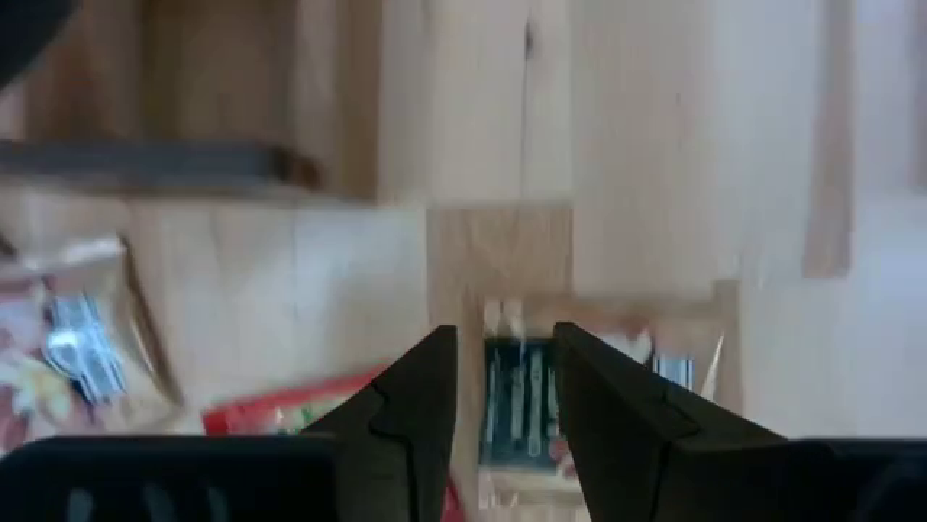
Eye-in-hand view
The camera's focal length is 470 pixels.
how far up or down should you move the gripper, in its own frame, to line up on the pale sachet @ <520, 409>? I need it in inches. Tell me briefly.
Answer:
You'd move 1.5 inches down.
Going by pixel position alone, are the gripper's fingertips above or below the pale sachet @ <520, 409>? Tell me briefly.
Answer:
In the image, the gripper's fingertips are above the pale sachet @ <520, 409>.
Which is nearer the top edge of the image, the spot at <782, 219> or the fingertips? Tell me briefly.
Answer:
The spot at <782, 219> is closer to the top edge than the fingertips.
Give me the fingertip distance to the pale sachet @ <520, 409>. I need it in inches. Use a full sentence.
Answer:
The gap from the gripper tips to the pale sachet @ <520, 409> is around 1.9 inches.
